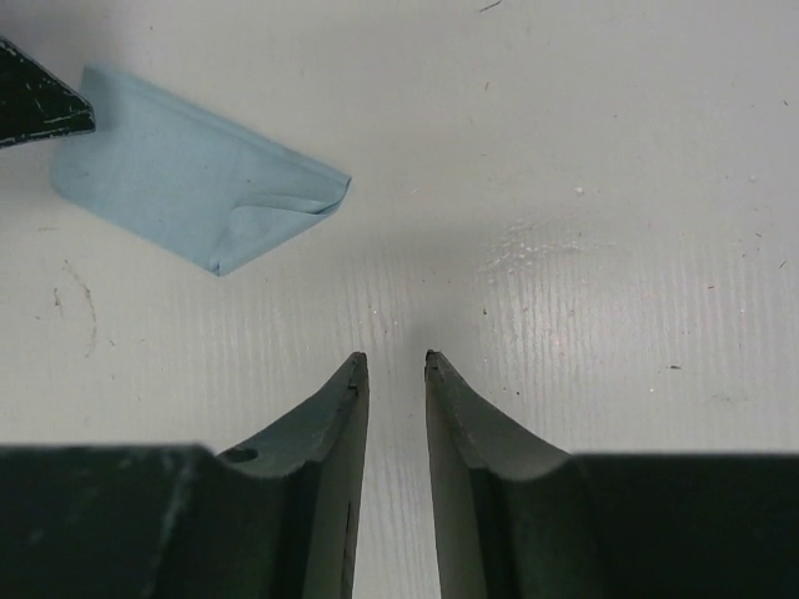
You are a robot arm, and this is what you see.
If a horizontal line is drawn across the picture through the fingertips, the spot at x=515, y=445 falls below it.
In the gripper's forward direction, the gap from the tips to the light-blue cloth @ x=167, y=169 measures 5 inches.
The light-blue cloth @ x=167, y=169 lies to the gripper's left.
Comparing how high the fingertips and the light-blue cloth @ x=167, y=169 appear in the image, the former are lower.
